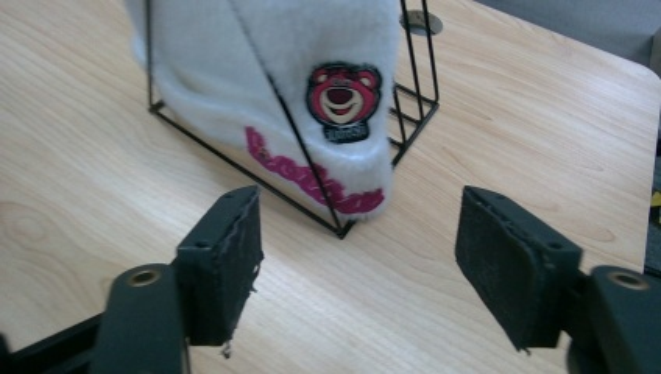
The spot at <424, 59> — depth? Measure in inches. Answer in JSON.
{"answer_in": 13.4}
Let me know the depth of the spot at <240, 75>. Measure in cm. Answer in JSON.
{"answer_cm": 17.9}
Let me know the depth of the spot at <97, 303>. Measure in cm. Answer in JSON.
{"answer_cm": 19.9}
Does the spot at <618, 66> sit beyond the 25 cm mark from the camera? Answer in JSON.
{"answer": true}
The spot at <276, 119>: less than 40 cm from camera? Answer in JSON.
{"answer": true}
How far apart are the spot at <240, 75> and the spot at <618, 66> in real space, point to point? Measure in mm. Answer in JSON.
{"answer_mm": 404}
